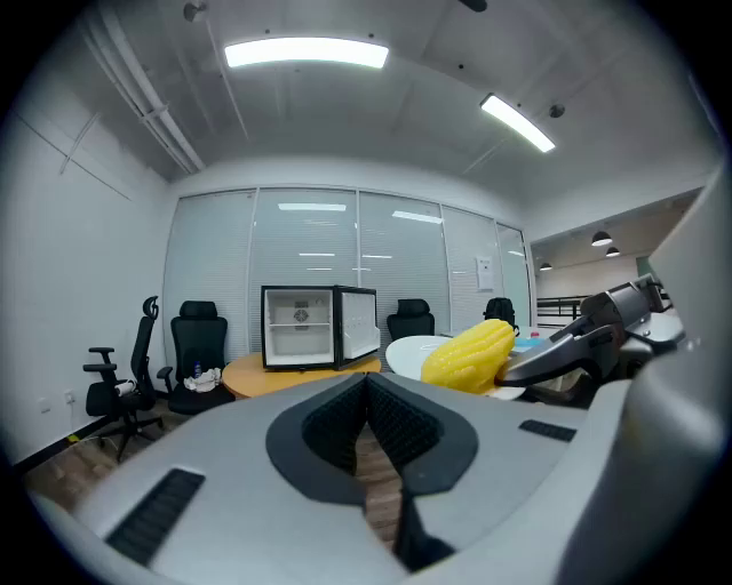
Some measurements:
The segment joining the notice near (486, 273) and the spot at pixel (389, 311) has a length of 1.50 meters.
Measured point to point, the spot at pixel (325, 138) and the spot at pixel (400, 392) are 2.51 meters apart.
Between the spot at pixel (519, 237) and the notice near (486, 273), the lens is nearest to the notice near (486, 273).
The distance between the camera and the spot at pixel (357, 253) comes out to 1.62 meters.
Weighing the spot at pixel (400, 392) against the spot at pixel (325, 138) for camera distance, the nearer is the spot at pixel (400, 392).
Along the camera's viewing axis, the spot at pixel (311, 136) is 1.62 meters out.
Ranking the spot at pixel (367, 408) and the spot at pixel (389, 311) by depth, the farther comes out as the spot at pixel (389, 311).
